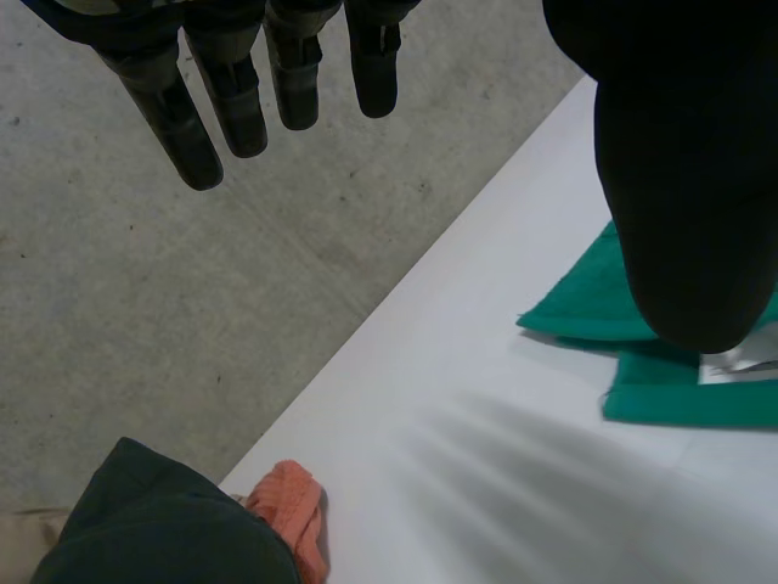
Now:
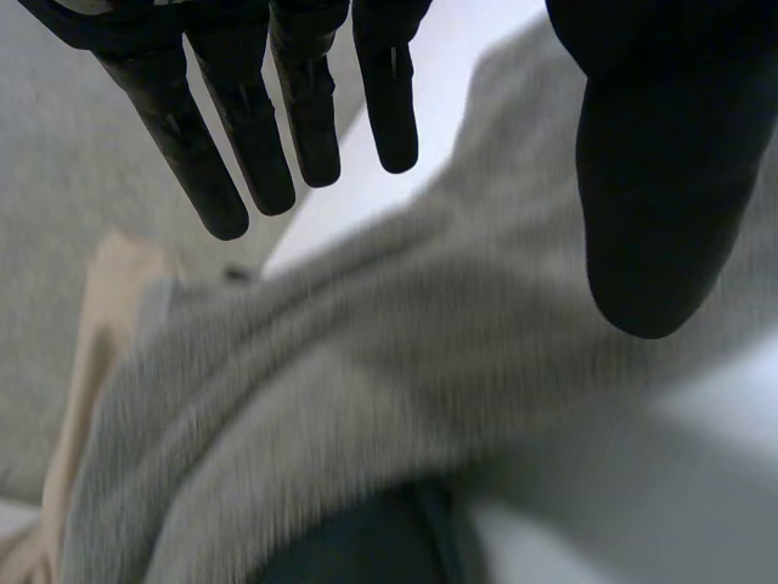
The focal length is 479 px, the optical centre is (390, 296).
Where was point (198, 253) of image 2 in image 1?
[234, 378]
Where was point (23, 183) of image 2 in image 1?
[97, 295]
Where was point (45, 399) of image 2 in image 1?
[54, 500]
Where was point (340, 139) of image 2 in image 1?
[391, 287]
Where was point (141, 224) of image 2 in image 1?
[188, 344]
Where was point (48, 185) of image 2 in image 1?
[116, 299]
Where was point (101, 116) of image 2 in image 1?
[178, 245]
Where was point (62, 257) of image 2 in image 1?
[110, 364]
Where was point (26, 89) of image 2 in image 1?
[123, 219]
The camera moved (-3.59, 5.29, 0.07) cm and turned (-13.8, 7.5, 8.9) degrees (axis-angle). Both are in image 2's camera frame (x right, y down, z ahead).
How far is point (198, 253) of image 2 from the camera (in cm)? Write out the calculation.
In image 1: (234, 378)
Lens distortion: small
Without the rotation = (234, 378) rotated by (13.8, -7.5, -8.9) degrees = (171, 292)
Shift in y = 292 - 253 = 39 px
Pixels from centre = 292 - 296 = -4 px
Depth = (focal length · move down - pixels from centre · move ahead) / shift = (479 · 5.29 - (-4) · 0.07) / 39 = (2533.91 - (-0.28)) / 39 = 2534.19 / 39 = 65.0 cm
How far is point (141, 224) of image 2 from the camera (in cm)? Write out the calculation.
In image 1: (188, 344)
Lens distortion: small
Without the rotation = (188, 344) rotated by (13.8, -7.5, -8.9) degrees = (112, 266)
Shift in y = 266 - 224 = 42 px
Pixels from centre = 266 - 296 = -30 px
Depth = (focal length · move down - pixels from centre · move ahead) / shift = (479 · 5.29 - (-30) · 0.07) / 42 = (2533.91 - (-2.1)) / 42 = 2536.01 / 42 = 60.4 cm
